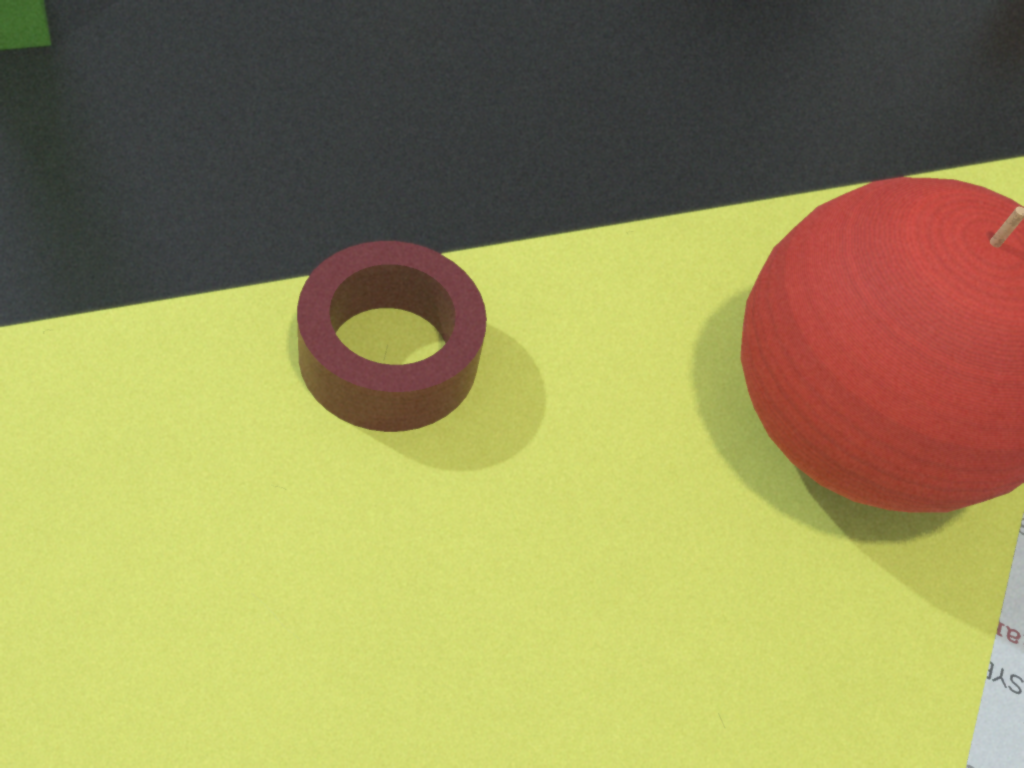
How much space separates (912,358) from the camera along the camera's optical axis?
0.216 metres

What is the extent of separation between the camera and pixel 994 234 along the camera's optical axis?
0.735ft

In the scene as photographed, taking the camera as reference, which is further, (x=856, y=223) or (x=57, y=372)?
(x=57, y=372)

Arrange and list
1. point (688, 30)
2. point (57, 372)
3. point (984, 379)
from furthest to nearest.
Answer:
1. point (688, 30)
2. point (57, 372)
3. point (984, 379)

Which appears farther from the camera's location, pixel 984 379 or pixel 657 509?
pixel 657 509

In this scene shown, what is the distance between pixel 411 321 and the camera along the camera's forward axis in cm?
28.2

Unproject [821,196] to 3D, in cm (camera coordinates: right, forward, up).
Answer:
(10.2, 33.6, 6.2)

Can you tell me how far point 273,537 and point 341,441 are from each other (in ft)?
0.101

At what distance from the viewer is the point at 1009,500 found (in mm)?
280

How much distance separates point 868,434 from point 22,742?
190 mm

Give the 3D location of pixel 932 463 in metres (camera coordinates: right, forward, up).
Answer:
(0.092, 0.224, -0.017)

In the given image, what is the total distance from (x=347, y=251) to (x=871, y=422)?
0.450ft

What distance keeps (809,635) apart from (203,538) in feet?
0.484

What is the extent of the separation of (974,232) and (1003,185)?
0.497ft

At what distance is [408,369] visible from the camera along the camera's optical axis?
0.822ft

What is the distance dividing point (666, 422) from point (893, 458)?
6.7 centimetres

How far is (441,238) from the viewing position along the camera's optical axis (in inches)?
56.02

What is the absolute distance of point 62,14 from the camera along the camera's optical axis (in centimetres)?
155.5

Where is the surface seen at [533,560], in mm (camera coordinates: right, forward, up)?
(5, 248, -43)

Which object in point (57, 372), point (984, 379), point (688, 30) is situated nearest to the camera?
point (984, 379)

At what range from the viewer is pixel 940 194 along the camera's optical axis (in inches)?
9.14

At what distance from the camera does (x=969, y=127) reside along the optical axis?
174.3cm

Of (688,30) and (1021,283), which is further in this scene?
(688,30)
